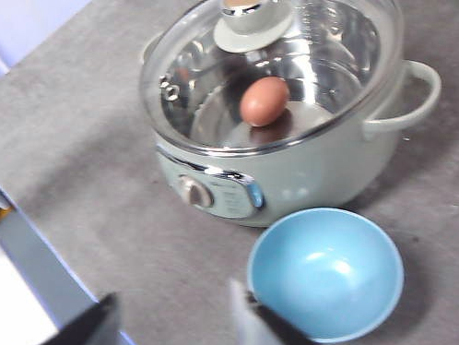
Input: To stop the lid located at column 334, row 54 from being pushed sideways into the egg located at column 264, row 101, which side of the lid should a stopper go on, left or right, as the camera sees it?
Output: left
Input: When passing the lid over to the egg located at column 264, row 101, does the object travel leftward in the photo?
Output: yes
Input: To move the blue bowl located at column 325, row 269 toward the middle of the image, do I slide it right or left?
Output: left
